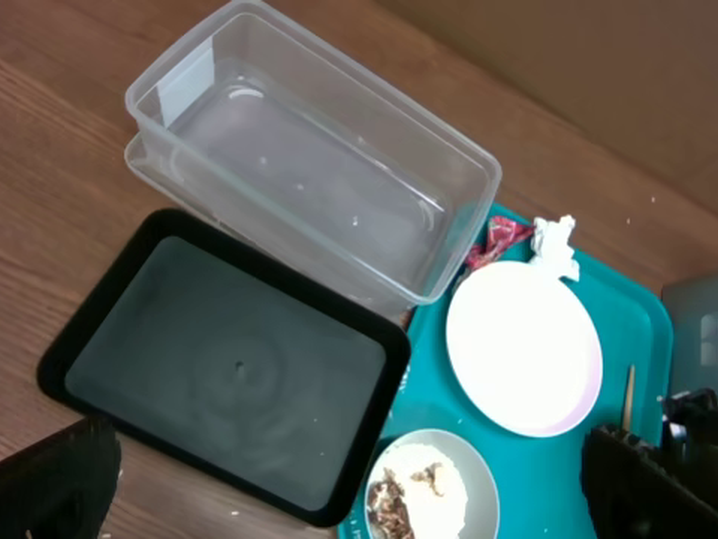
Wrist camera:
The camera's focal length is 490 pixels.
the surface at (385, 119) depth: 50 centimetres
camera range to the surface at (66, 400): 38 centimetres
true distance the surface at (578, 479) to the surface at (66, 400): 48 centimetres
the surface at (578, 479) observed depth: 49 centimetres
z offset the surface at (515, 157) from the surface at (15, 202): 21 centimetres
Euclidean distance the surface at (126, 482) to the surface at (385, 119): 41 centimetres
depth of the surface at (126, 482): 38 centimetres
